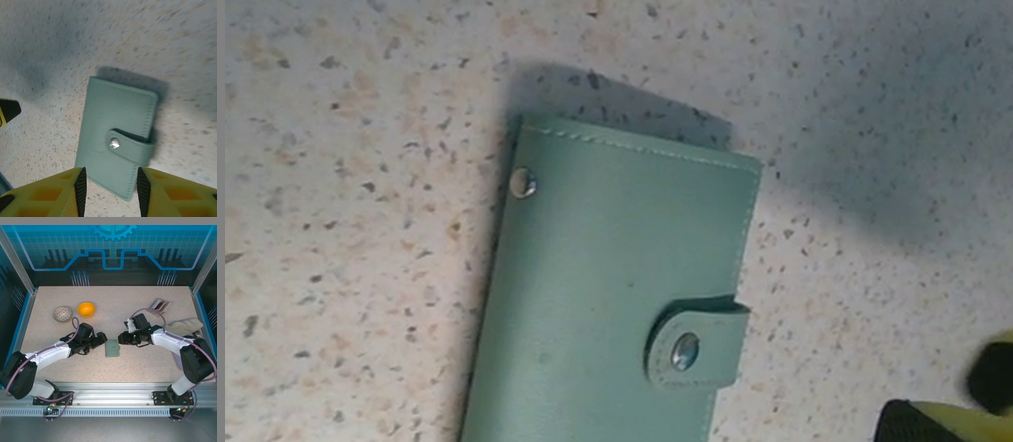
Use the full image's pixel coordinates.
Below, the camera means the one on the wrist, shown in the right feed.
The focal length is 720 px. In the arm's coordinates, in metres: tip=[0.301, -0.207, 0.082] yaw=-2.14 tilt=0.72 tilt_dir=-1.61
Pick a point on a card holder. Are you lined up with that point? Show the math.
Card holder: pixel (601, 348)
Spot straight below the gripper: (339, 297)
Offset right in the picture: about 0.057 m
Offset up in the picture: about -0.018 m
Picture right, in the arm's axes = (cos(yaw), sin(yaw)) = (cos(-2.14), sin(-2.14)) = (-0.539, -0.842)
Picture up, in the arm's axes = (-sin(yaw), cos(yaw)) = (0.842, -0.539)
Move = offset right * picture right + offset up * picture up = 0.057 * (-0.539, -0.842) + (-0.018) * (0.842, -0.539) = (-0.046, -0.038) m
Target = tip + move = (0.301, -0.207) + (-0.046, -0.038) = (0.255, -0.245) m
Distance to move = sqrt((-0.046)^2 + (-0.038)^2) = 0.060 m
Lined up (within 0.02 m)? 0.060 >= 0.02, so no
